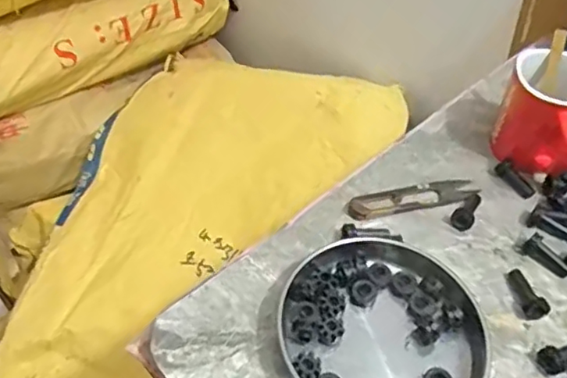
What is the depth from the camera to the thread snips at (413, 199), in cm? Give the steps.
Edge pixels: (346, 212), (476, 188)
True span parallel to the image plane ≈ 11.5 cm
Span in the image = sqrt((476 - 346)^2 + (212 - 188)^2) = 132 px
Focal length ≈ 570 px
Distance = focal length * true span / span in the image = 570 * 11.5 / 132 = 49.7 cm
